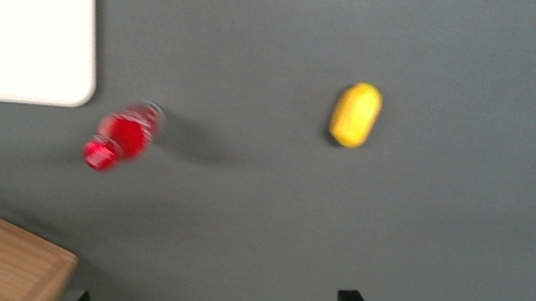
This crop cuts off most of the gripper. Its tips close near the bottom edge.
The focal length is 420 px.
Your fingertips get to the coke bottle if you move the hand 4.2 inches left, 1.4 inches up and 10.8 inches forward.
